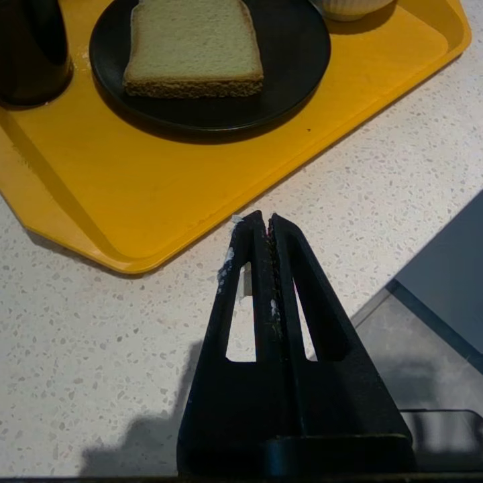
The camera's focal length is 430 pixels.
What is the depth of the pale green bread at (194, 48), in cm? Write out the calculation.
Actual span ≈ 10.2 cm
Opposite edges: (131, 48), (257, 48)
Span in the image = 257 − 131 = 126 px
Depth = focal length × actual span / span in the image = 430 × 10.2 / 126 = 34.8 cm
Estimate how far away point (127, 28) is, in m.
0.37
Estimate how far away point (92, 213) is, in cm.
30.5
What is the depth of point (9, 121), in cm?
33.6
